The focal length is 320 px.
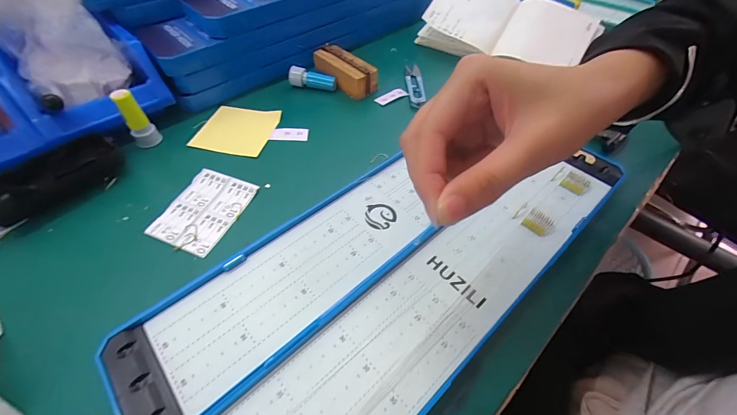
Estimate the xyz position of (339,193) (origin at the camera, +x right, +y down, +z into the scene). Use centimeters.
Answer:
(-2.8, -1.3, 30.7)

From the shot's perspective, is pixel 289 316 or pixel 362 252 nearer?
pixel 289 316

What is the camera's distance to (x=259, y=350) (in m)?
0.222

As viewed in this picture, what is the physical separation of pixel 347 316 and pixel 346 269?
4.0cm

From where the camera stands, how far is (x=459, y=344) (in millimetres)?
226

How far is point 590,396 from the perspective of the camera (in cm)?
29.7

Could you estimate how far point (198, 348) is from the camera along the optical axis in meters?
0.222

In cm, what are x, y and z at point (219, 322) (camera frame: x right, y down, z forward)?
(-10.9, 8.4, 23.3)

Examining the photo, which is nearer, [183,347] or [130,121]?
[183,347]

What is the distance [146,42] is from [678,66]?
0.475m

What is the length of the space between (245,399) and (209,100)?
0.342 m

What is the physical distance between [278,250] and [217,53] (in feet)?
0.853

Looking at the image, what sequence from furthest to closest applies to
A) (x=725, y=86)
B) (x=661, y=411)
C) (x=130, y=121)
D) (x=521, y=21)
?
(x=521, y=21)
(x=130, y=121)
(x=661, y=411)
(x=725, y=86)

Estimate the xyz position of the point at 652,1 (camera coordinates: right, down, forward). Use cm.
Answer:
(47.2, -34.2, 53.3)

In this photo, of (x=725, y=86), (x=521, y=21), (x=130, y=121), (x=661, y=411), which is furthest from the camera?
(x=521, y=21)

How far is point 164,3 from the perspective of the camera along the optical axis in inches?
14.84

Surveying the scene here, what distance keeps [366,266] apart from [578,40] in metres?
0.459

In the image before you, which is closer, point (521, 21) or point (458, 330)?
point (458, 330)

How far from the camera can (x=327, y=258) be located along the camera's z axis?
26.8cm

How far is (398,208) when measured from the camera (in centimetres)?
30.5

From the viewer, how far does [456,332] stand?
23.1cm

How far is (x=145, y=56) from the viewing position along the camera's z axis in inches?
13.82

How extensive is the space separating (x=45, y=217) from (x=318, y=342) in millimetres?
276
